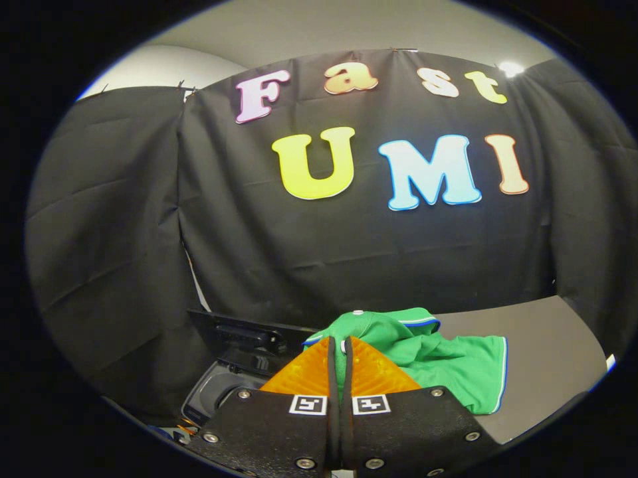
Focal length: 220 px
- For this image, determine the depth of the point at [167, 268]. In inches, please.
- Roughly 29.6 inches.
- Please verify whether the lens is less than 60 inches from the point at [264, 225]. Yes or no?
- Yes.
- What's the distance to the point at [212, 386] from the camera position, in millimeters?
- Roughly 397 millimeters.
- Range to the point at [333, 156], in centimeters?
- Roughly 77.7 centimeters.
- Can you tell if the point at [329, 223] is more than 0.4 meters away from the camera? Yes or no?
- Yes.
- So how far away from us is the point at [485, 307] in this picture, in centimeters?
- Roughly 69.9 centimeters.
